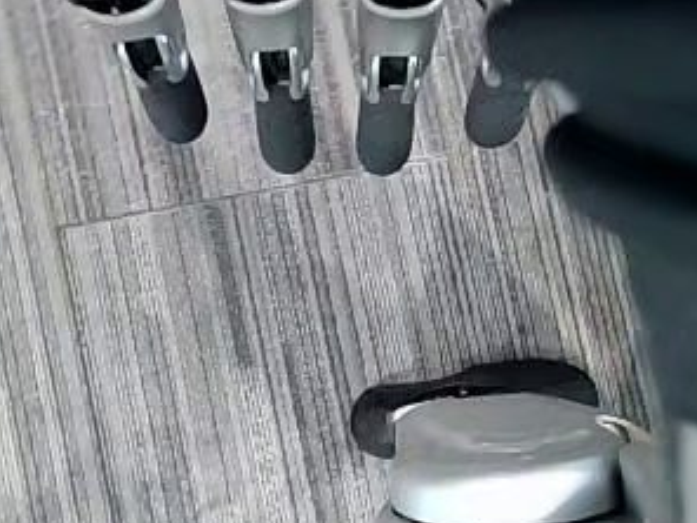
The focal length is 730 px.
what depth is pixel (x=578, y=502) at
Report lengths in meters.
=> 0.229 meters
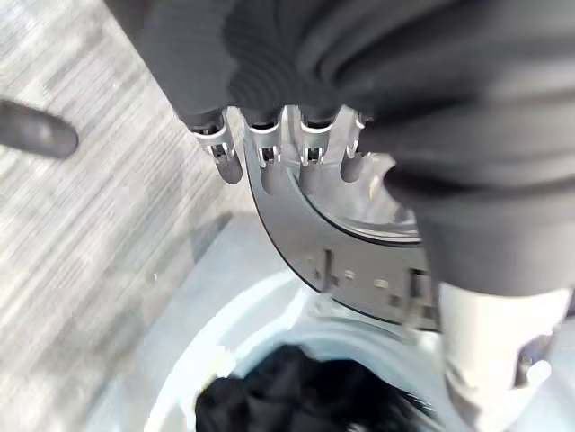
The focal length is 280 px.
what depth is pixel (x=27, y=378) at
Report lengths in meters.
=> 0.448 meters
